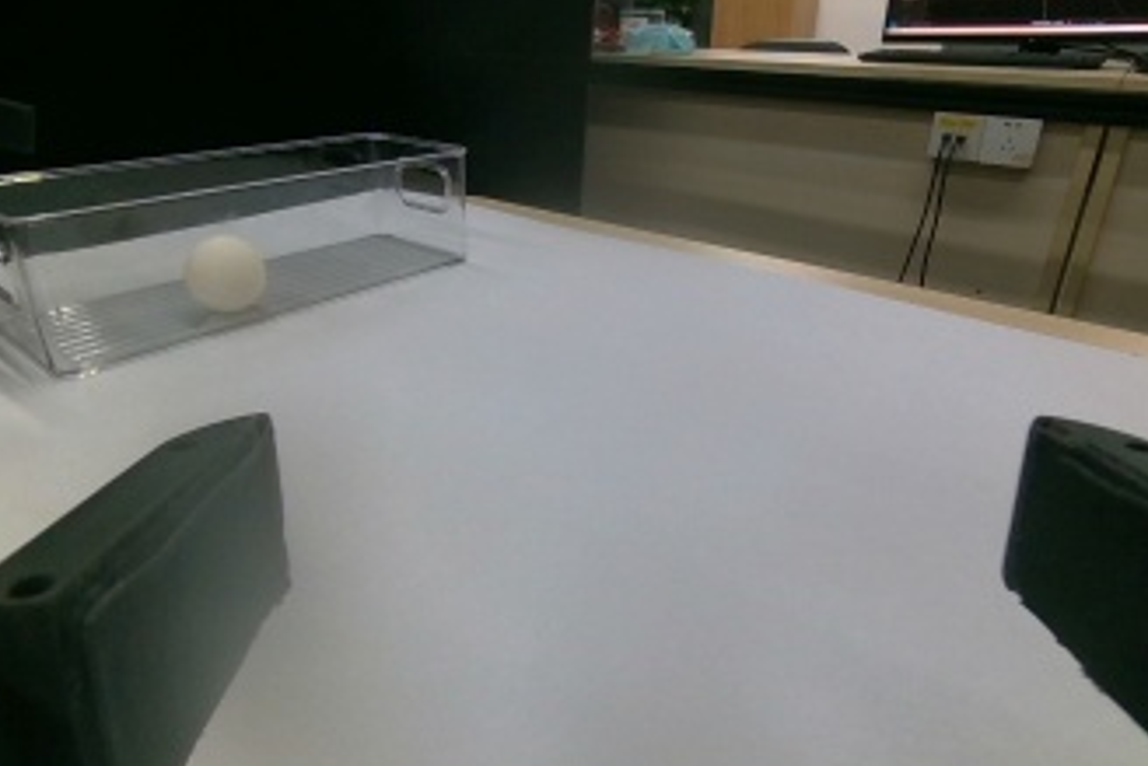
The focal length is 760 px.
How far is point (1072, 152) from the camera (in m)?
1.295
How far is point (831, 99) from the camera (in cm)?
151.4
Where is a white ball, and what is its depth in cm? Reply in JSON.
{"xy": [225, 278], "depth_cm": 37.9}
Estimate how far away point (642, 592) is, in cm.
22.0
